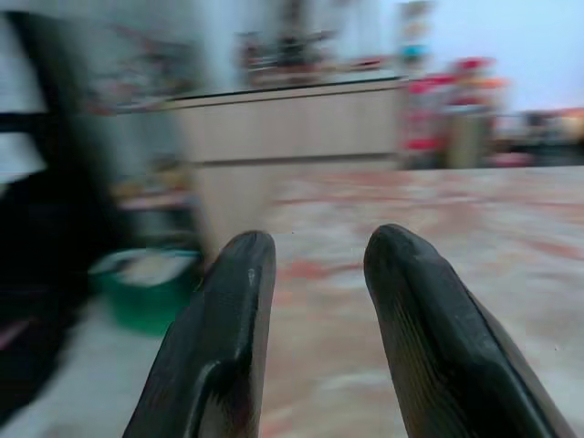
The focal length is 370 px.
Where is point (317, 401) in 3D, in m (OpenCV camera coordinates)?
(0.018, 0.149, 0.302)

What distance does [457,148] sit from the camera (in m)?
1.000

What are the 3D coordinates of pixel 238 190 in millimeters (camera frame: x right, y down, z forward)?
(-145, -76, 951)

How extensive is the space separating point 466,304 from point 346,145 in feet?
2.645

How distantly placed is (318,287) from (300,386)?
133 mm

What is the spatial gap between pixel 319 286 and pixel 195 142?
1.994ft

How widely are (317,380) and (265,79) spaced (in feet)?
2.374

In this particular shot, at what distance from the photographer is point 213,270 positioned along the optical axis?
0.076 metres

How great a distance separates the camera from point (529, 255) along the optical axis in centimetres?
44.5

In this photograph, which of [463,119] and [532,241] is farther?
[463,119]

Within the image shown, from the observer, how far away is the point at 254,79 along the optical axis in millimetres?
879

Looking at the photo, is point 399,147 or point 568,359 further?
point 399,147

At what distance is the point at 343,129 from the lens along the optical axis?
0.828m

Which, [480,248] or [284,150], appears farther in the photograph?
[284,150]

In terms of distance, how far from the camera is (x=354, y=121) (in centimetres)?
81.7

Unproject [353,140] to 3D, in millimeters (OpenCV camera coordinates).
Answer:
(133, -179, 837)

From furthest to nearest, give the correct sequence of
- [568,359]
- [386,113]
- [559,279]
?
[386,113], [559,279], [568,359]

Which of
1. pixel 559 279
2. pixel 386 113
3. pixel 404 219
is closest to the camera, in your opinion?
pixel 559 279

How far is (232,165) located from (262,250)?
33.68 inches

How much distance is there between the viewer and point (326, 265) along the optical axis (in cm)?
46.8

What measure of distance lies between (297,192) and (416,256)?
0.640 metres

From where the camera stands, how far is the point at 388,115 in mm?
803

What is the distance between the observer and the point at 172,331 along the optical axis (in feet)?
0.214
